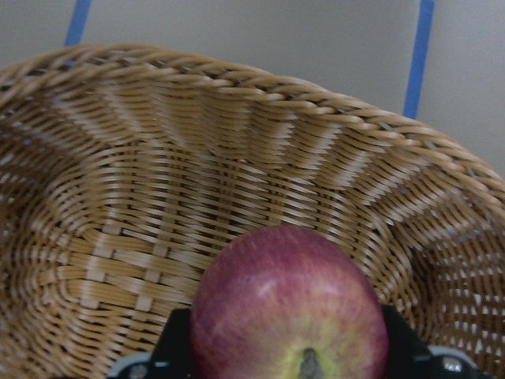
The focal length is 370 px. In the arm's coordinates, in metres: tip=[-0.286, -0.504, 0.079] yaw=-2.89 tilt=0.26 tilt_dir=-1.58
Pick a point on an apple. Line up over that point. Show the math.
Apple: at (286, 308)
Where the gripper would land: (281, 321)
Offset right in the picture ≈ -0.002 m
Offset up in the picture ≈ 0.012 m
Picture right, in the arm's axes = (cos(yaw), sin(yaw)) = (cos(-2.89), sin(-2.89)) = (-0.969, -0.249)
Picture up, in the arm's axes = (-sin(yaw), cos(yaw)) = (0.249, -0.969)
Move = offset right · picture right + offset up · picture up = -0.002 · (-0.969, -0.249) + 0.012 · (0.249, -0.969) = (0.005, -0.011) m
Target = tip + move = (-0.286, -0.504) + (0.005, -0.011) = (-0.281, -0.515) m
Distance to move = √(0.005² + (-0.011)²) = 0.012 m
Lined up before moving (within 0.02 m)? 0.012 < 0.02, so yes
